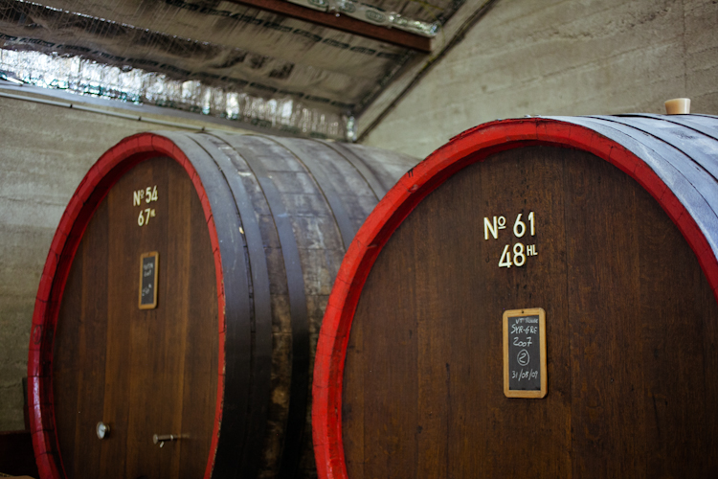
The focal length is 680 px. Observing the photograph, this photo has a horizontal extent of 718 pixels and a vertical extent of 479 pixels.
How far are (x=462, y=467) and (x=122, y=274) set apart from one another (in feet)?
6.34

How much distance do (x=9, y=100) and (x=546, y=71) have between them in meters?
3.79

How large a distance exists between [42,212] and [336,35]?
2581 mm

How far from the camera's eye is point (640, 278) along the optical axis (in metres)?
1.54

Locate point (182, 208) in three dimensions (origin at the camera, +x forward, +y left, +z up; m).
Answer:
(2.80, 0.72, 0.13)

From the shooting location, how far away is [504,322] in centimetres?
184

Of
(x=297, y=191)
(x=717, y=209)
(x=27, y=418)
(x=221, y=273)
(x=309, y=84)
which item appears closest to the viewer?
(x=717, y=209)

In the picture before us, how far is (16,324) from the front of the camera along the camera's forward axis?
4.72 metres

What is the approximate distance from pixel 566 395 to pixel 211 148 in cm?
177

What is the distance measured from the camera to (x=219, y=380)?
2371 millimetres

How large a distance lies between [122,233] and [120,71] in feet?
7.73

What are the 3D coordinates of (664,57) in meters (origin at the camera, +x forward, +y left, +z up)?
(4.17, -1.87, 1.11)

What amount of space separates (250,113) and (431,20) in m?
1.69

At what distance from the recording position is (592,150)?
5.12 feet

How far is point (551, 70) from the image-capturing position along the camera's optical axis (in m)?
4.85

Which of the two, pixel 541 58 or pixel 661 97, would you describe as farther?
pixel 541 58

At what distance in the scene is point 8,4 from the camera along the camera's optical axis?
440cm

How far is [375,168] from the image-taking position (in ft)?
10.8

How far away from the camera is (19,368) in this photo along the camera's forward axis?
4707 mm

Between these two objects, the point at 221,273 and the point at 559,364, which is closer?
the point at 559,364

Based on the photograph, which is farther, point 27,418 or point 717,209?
point 27,418

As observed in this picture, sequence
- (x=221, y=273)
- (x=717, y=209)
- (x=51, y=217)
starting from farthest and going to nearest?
(x=51, y=217) → (x=221, y=273) → (x=717, y=209)

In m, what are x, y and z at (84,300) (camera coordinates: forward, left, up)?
(3.38, 1.36, -0.30)
